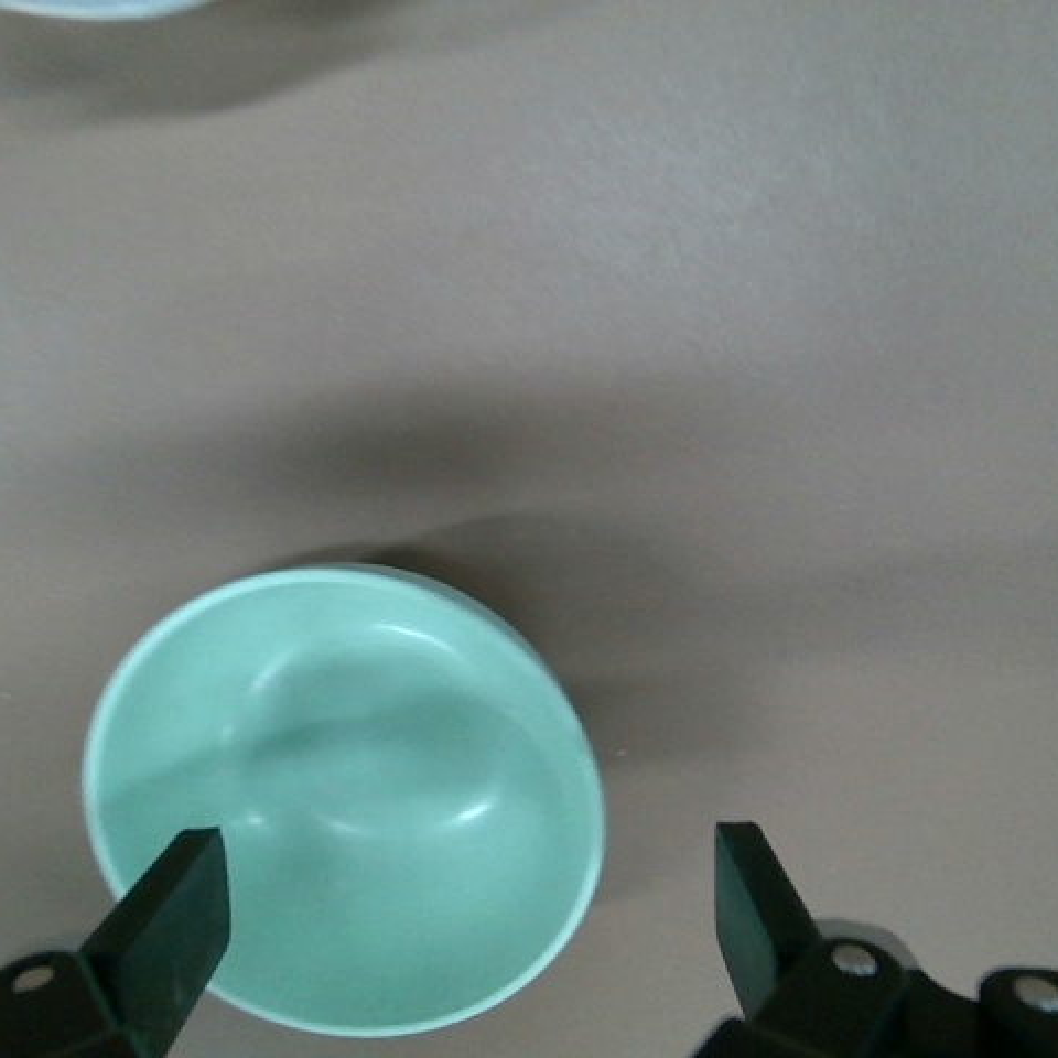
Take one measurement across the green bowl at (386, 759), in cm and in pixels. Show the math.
Real size ≈ 13.0 cm
Edge pixels: (169, 616), (530, 978)
Size in the image = sqrt((530 - 169)^2 + (978 - 616)^2) = 511 px
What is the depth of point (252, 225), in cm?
23.2
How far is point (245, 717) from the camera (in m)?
0.26
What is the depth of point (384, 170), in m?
0.23
